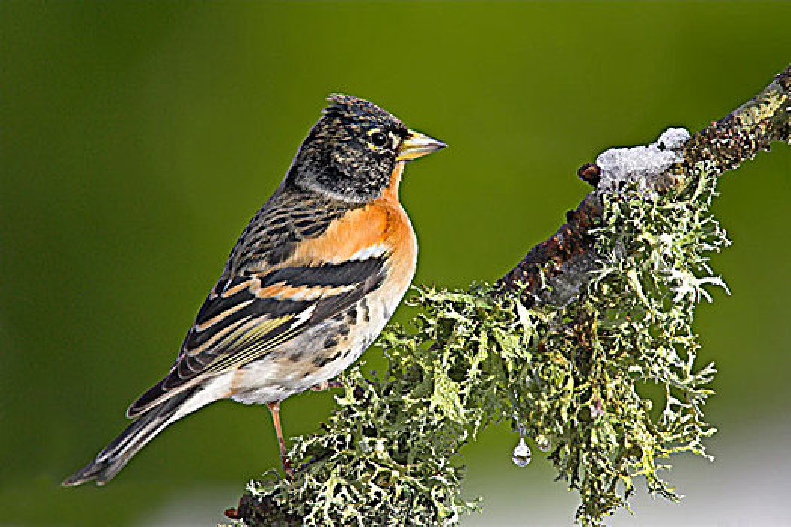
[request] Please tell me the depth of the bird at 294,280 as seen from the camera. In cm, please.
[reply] 35.6 cm
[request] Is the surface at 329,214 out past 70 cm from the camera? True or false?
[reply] false
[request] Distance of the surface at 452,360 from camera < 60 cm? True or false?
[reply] true
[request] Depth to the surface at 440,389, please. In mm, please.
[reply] 287 mm
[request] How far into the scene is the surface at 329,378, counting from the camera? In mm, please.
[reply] 353 mm
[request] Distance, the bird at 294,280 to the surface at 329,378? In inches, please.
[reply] 1.1 in
